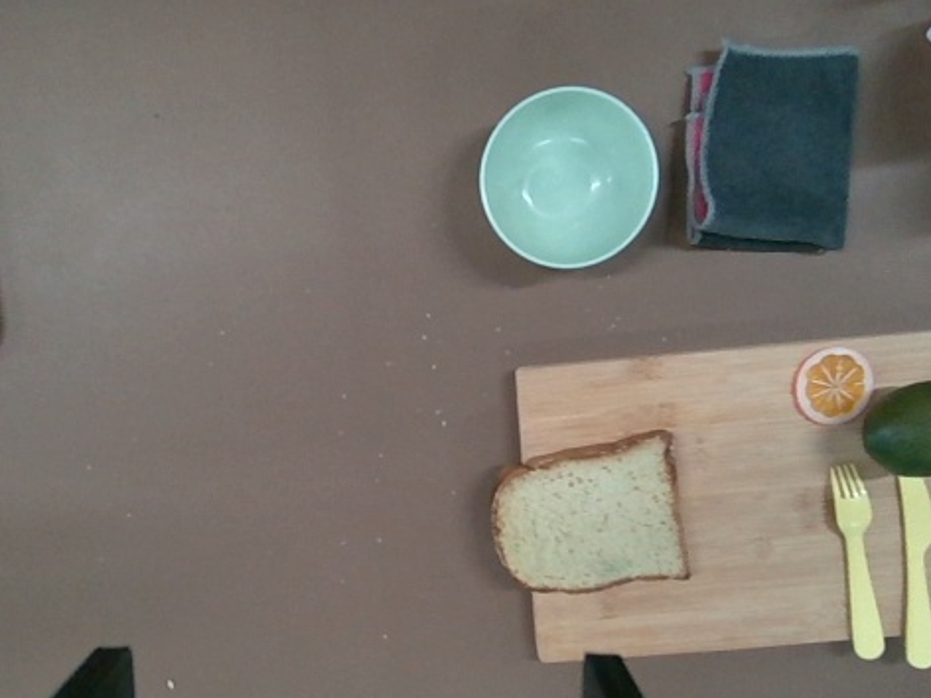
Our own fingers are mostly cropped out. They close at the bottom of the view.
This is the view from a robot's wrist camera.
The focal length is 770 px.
the slice @ (582, 517) offset from the gripper tips along pointing direction: 0.40 m.
the slice @ (582, 517) left-right offset relative to the gripper: Right: 0.14 m.
